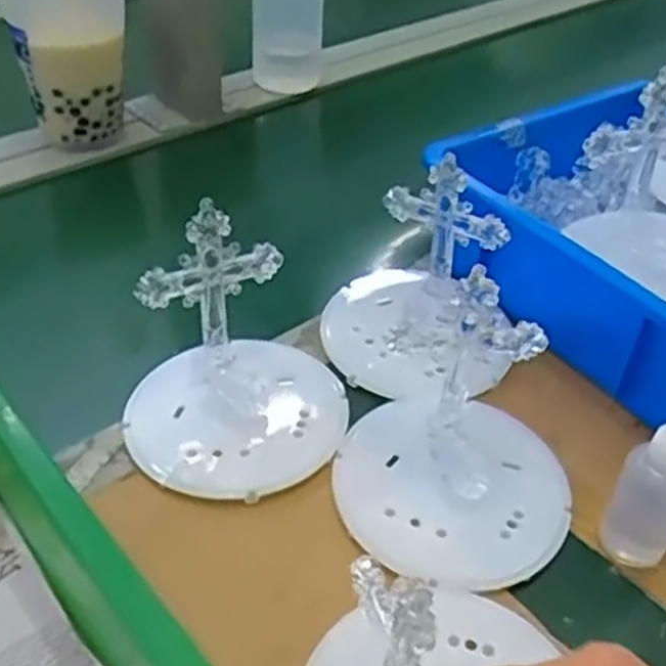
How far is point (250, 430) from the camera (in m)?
0.467
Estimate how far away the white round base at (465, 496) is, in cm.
44.6
